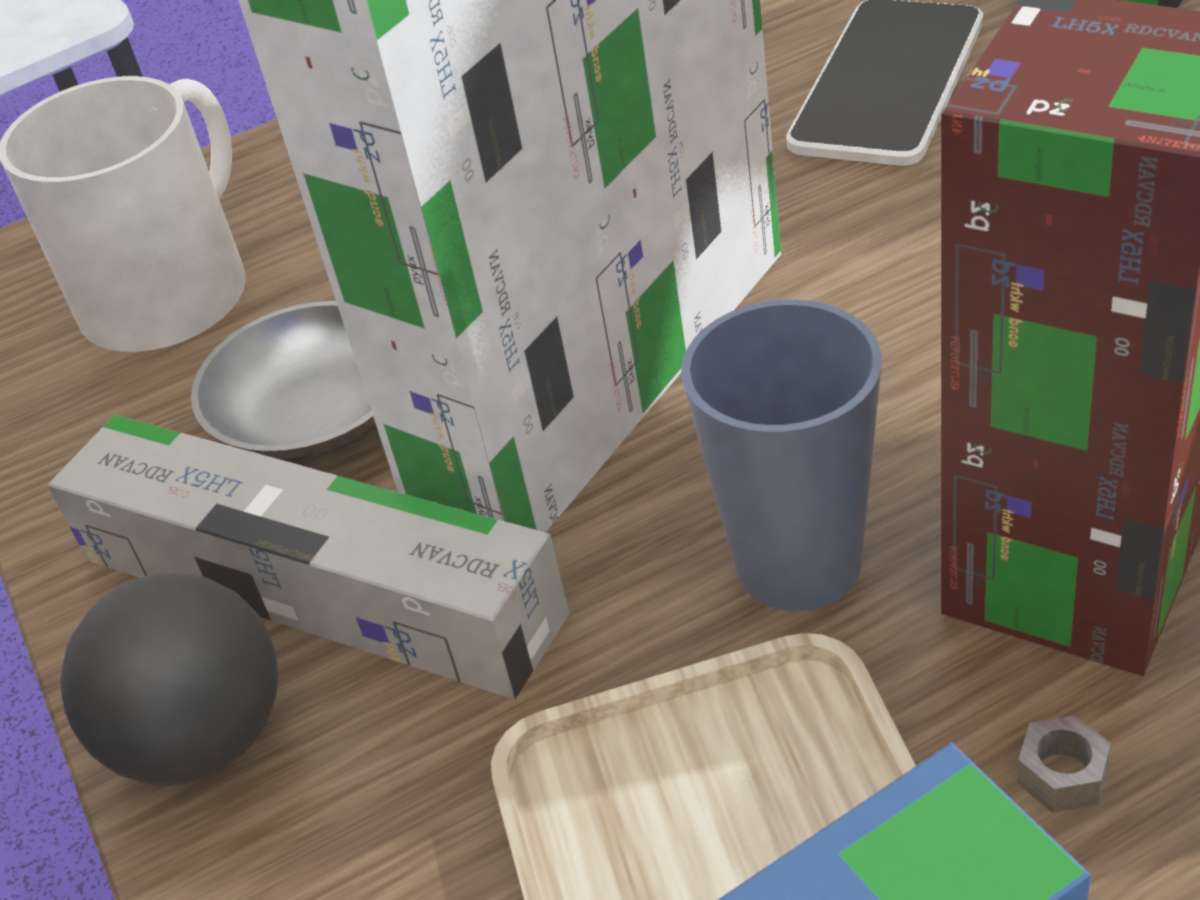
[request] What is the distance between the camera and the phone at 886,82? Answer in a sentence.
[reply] From the viewpoint of this photo, the phone at 886,82 is 82.2 centimeters away.
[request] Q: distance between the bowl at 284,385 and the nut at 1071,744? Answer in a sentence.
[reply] distance from the bowl at 284,385 to the nut at 1071,744 is roughly 37.2 centimeters
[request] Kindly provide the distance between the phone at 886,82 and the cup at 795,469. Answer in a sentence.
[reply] From the phone at 886,82 to the cup at 795,469 it is 35.5 centimeters.
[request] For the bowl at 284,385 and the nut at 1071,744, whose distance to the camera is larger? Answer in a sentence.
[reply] Of the bowl at 284,385 and the nut at 1071,744, the one sitting further away is the bowl.
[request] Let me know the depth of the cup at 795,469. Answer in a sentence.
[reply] The cup at 795,469 has a depth from the camera of 53.3 centimeters.
